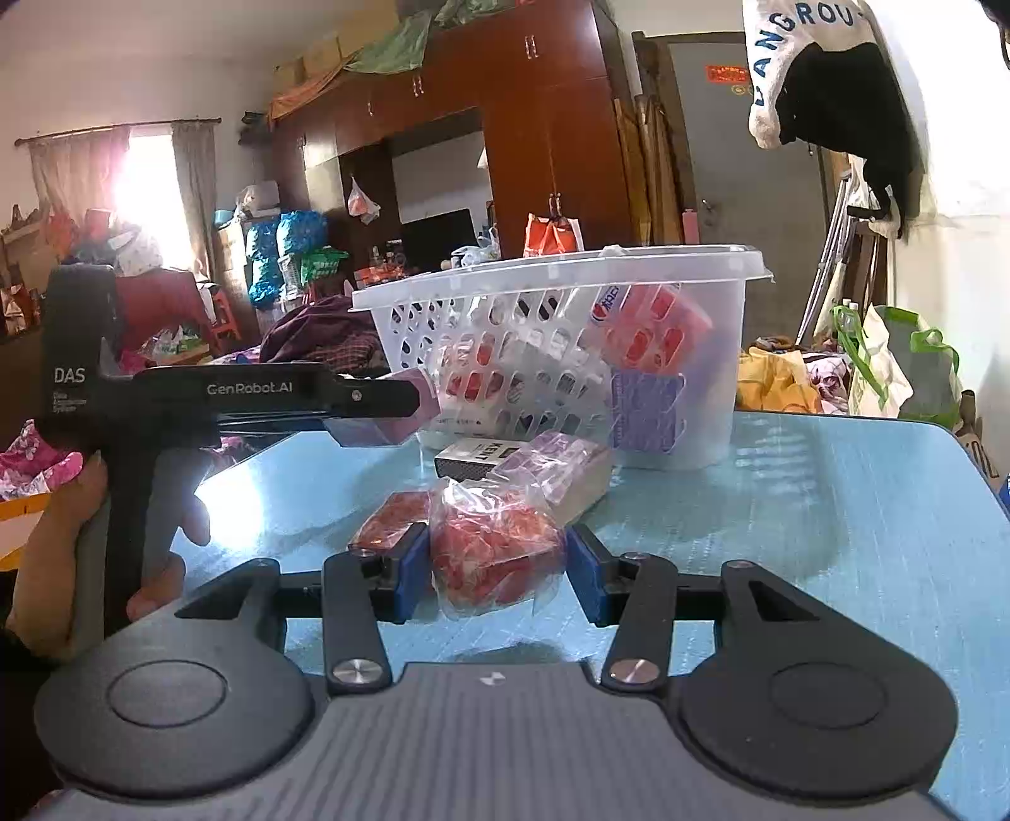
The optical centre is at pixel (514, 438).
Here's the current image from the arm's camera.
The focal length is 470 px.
Query: position of the plastic-wrapped packet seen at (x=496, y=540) wrt camera, x right, y down, z forward, units millimetres?
Result: -1, 31, 119
